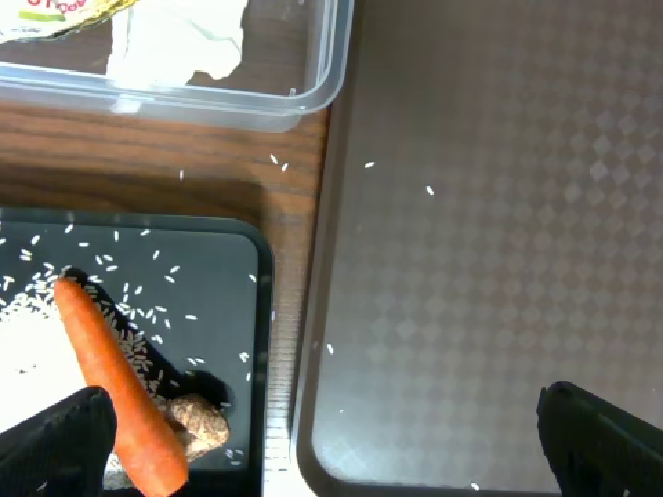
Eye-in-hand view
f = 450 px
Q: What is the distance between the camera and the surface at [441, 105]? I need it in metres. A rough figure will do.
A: 0.30 metres
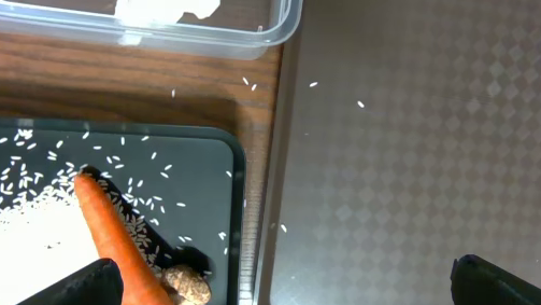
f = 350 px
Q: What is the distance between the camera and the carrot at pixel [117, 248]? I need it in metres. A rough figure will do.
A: 0.26 metres
